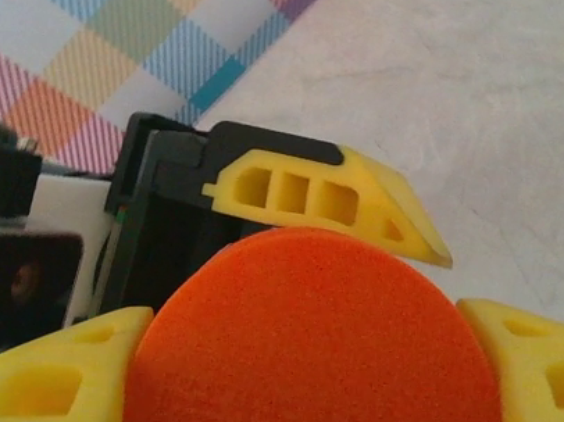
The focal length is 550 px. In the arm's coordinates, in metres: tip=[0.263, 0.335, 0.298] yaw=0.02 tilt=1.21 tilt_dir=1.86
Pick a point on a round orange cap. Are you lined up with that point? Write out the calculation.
Round orange cap: pixel (311, 354)
Where the gripper would land if lowered straight down: (280, 339)
Gap right in the image ≈ 0.017 m
Gap up in the image ≈ -0.009 m
Image right, in the arm's axes = (cos(yaw), sin(yaw)) = (cos(0.02), sin(0.02)) = (1.000, 0.020)
Image up, in the arm's axes = (-sin(yaw), cos(yaw)) = (-0.020, 1.000)
Move = gap right × image right + gap up × image up = 0.017 × (1.000, 0.020) + (-0.009) × (-0.020, 1.000) = (0.017, -0.009) m
Goal = tip + move = (0.263, 0.335) + (0.017, -0.009) = (0.280, 0.326) m
Distance to move = √(0.017² + (-0.009)²) = 0.019 m
Lined up (within 0.02 m)? 0.019 < 0.02, so yes
